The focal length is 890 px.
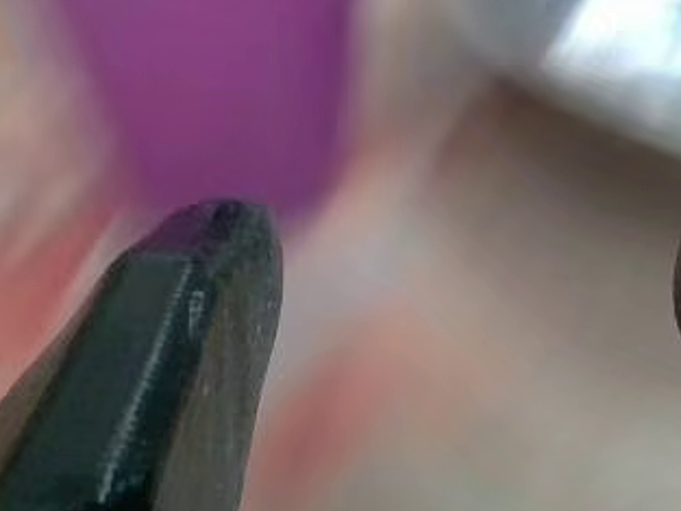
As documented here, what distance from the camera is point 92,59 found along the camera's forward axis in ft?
0.506

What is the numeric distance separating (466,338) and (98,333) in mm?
118

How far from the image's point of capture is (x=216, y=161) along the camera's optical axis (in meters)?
0.173

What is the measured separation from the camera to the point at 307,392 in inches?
6.78

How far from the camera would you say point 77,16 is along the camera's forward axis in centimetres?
14.8

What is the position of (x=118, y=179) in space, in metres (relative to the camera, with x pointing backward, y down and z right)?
(-0.177, -0.015, -0.043)

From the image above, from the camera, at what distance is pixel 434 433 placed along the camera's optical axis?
0.163m

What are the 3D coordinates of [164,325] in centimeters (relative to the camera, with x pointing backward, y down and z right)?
(-7.0, 0.5, -1.3)

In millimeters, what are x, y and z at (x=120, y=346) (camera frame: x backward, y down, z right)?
(-69, 7, -16)

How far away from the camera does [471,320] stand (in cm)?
18.2

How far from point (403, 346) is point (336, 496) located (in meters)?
0.036

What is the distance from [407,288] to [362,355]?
21mm

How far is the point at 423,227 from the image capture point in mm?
205

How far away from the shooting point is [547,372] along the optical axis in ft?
0.560

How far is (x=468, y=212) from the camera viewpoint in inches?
8.14
